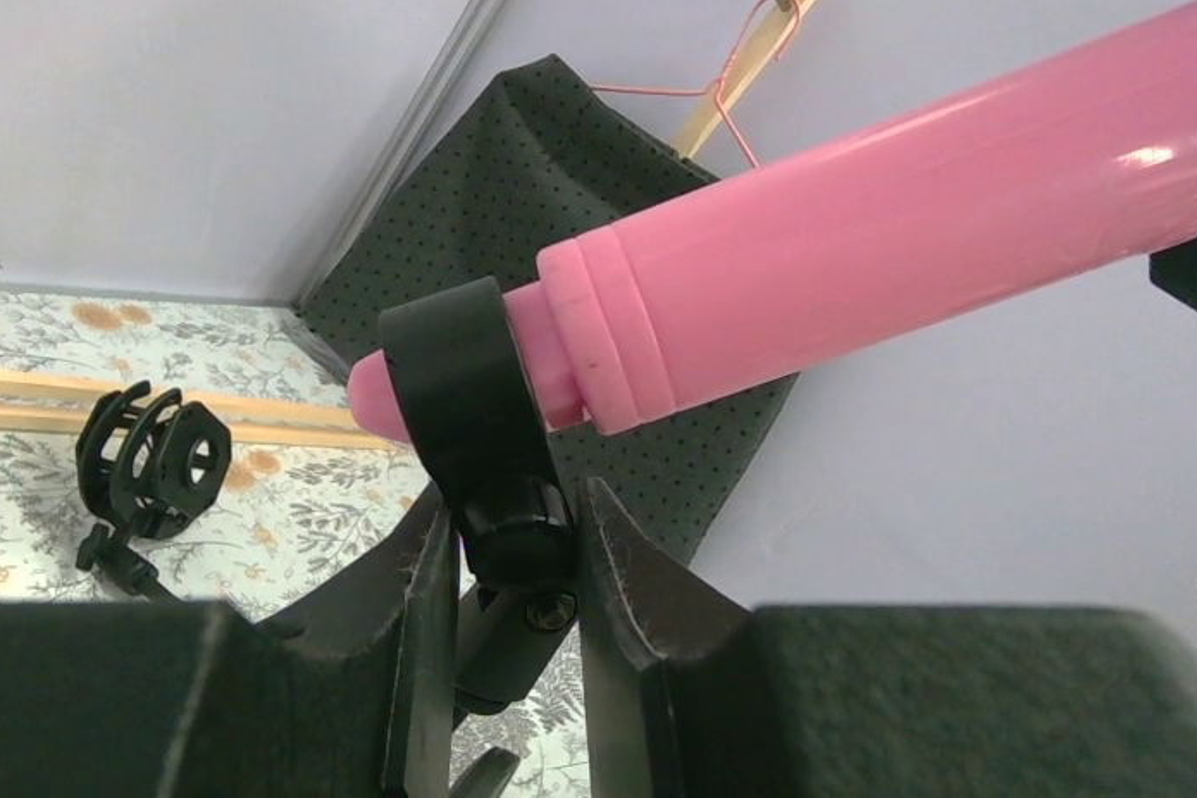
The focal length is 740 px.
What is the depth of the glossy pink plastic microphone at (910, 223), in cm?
12.0
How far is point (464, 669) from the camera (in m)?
0.138
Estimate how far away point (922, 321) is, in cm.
12.1
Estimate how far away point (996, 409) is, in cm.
62.6
